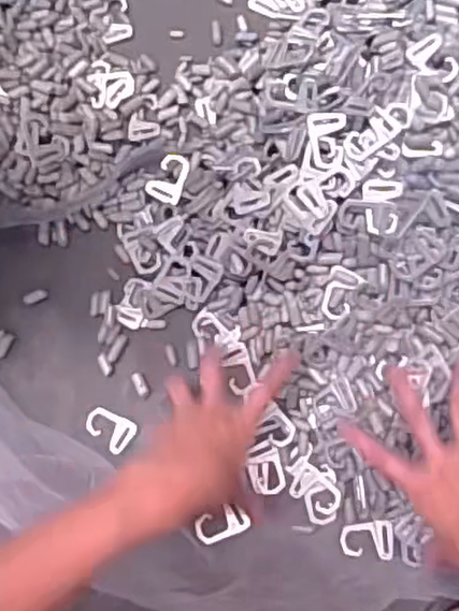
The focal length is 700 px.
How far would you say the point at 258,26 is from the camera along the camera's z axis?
0.60 m

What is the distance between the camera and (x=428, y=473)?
49.0 cm

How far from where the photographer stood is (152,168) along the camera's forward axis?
0.61m

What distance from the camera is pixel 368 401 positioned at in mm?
563

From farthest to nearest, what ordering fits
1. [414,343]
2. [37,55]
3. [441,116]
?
[37,55], [414,343], [441,116]

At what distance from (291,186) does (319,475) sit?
0.776 ft

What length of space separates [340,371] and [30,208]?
304mm

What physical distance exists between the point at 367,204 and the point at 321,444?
201 mm

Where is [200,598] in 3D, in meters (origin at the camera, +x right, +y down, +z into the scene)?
(-0.020, 0.213, 0.530)

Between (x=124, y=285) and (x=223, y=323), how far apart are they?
0.311 feet

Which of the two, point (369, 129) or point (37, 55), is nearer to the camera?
point (369, 129)

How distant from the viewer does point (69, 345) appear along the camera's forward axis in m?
0.64

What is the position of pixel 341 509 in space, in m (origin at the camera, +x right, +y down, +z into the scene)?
(0.091, 0.164, 0.570)

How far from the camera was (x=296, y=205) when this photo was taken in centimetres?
52.9

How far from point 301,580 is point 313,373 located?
160mm

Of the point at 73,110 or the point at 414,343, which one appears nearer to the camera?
the point at 414,343

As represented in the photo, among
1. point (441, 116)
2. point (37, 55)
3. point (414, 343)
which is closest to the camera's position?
point (441, 116)

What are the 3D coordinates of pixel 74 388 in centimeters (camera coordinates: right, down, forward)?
(-13.4, 7.1, 63.1)

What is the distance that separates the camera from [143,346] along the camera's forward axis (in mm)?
618

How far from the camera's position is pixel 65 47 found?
2.015 ft

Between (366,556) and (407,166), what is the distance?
30.7 cm

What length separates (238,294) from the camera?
1.932 ft
